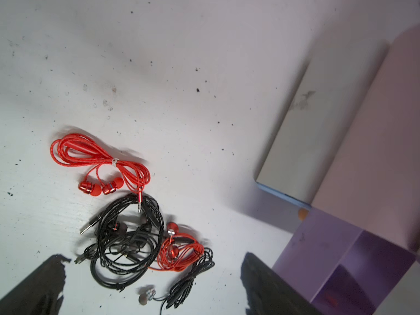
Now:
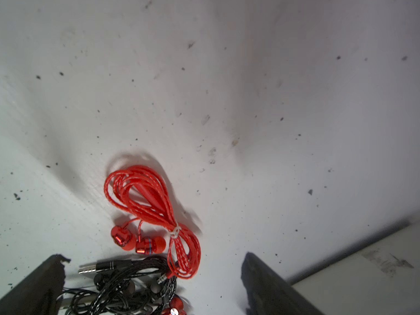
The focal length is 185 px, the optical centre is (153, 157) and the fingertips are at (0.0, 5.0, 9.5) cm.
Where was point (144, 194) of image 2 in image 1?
[79, 149]
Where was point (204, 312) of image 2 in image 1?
[210, 230]
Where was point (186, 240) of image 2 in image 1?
[128, 165]
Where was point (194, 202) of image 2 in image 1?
[122, 141]
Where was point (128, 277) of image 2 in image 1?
[113, 216]
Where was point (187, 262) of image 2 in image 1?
[136, 178]
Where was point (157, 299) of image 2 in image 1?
[151, 228]
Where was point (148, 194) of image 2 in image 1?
[81, 147]
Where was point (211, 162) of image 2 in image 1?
[110, 109]
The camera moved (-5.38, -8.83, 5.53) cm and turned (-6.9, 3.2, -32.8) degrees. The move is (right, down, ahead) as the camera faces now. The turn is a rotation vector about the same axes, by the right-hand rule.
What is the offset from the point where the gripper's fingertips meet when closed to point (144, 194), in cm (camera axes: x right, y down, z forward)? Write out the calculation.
Same point in image 1: (79, 149)
Lens distortion: small
Without the rotation = (79, 149) rotated by (6.9, -3.2, 32.8) degrees = (89, 83)
Parallax in y = 83 - 194 = -111 px
Pixels from centre = 83 - 157 = -74 px
Depth = (focal length * move down - pixels from centre * move ahead) / parallax = (185 * (-8.83) - (-74) * 5.53) / (-111) = (-1633.55 - (-409.22)) / (-111) = -1224.33 / (-111) = 11.0 cm
Right of the camera = (x - centre x) * depth / focal length = (144 - 153) * 11.0 / 185 = -0.5 cm
Down from the camera = (y - centre y) * depth / focal length = (194 - 157) * 11.0 / 185 = 2.2 cm
Offset = (right, down, depth) - fingertips = (-0.5, 2.2, 11.0) - (0.0, 5.0, 9.5) = (-0.5, -2.8, 1.5) cm
If I closed now, would that point be between the fingertips? no
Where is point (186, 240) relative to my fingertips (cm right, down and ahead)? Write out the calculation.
Same point in image 1: (128, 165)
Lens distortion: small
Without the rotation = (128, 165) rotated by (6.9, -3.2, 32.8) degrees = (124, 126)
Parallax in y = 126 - 240 = -114 px
Pixels from centre = 126 - 157 = -31 px
Depth = (focal length * move down - pixels from centre * move ahead) / parallax = (185 * (-8.83) - (-31) * 5.53) / (-114) = (-1633.55 - (-171.43)) / (-114) = -1462.12 / (-114) = 12.8 cm
Right of the camera ~ 2.3 cm
Down from the camera ~ 5.4 cm
Offset = (right, down, depth) - fingertips = (2.3, 5.4, 12.8) - (0.0, 5.0, 9.5) = (2.3, 0.4, 3.3) cm
If I closed now, would that point be between the fingertips? no
